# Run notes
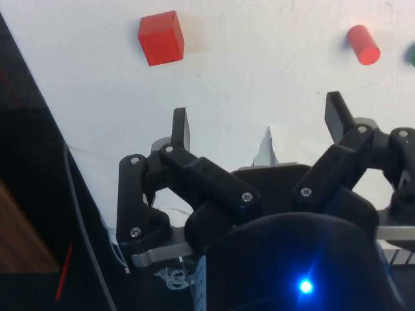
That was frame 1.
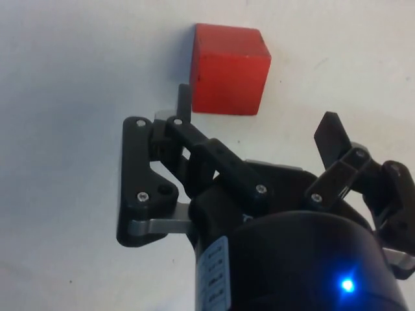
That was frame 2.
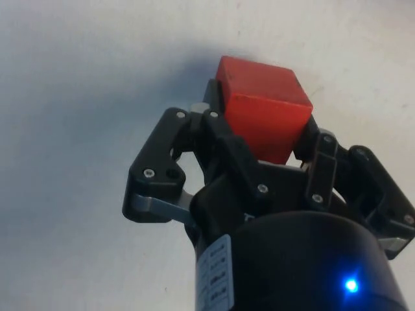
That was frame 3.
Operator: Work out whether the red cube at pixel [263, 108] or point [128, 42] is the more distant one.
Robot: Point [128, 42].
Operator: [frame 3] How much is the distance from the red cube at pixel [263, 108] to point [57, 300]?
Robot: 38.1 cm.
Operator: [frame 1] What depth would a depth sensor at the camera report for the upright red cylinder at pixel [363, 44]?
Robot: 53.3 cm.
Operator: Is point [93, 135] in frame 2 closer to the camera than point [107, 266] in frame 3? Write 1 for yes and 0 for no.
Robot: 1
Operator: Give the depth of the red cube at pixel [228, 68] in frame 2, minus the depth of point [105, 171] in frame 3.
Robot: -8.0 cm.
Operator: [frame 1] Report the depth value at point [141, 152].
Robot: 75.0 cm.
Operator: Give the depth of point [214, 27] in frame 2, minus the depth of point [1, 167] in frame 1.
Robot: -122.0 cm.
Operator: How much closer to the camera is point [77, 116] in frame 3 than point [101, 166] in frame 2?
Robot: 6.9 cm.
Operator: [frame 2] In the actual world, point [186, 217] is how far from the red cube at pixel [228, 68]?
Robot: 15.2 cm.
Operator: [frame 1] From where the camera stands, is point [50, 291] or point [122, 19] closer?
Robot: Point [122, 19].
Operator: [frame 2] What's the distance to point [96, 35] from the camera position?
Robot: 30.0 cm.
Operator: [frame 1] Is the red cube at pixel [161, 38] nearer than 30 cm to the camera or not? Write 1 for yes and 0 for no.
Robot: 0
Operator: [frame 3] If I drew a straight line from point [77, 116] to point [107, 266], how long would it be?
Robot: 19.3 cm.
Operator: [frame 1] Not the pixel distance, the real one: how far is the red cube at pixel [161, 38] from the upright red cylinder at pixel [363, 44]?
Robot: 27.0 cm.
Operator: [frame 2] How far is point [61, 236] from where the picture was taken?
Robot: 44.0 cm.
